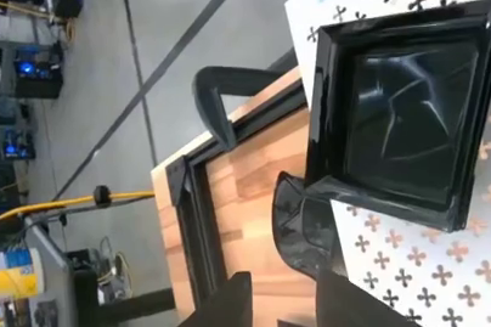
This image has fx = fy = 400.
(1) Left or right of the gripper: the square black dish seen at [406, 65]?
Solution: With respect to the fingers, the square black dish seen at [406, 65] is located on the right.
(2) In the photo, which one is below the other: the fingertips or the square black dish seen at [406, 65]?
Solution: In the photo, the fingertips are below the square black dish seen at [406, 65].
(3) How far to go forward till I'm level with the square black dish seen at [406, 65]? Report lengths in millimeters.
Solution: The axial distance from the jaws to the square black dish seen at [406, 65] is 44 mm.
